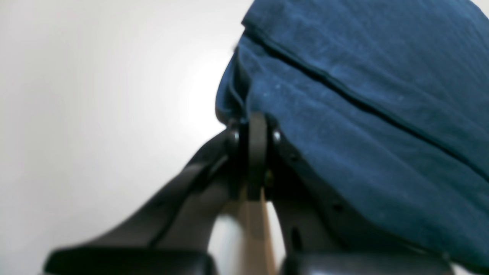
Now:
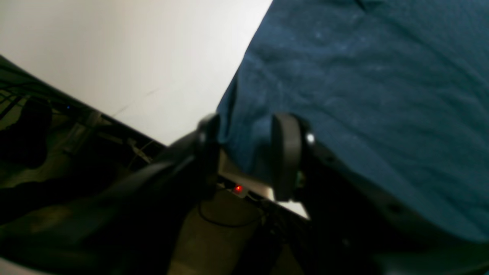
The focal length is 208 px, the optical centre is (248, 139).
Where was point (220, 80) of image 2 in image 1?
out of view
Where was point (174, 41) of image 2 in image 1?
out of view
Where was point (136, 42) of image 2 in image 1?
out of view
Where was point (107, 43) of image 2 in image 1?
out of view
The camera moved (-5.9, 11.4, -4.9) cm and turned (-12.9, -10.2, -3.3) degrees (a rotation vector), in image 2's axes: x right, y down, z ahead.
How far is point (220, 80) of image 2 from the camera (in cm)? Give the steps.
Match in image 1: out of view, so can't triangulate
Depth by eye ≈ 15.3 cm
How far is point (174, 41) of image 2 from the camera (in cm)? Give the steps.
Match in image 1: out of view, so can't triangulate
Depth by eye ≈ 15.6 cm
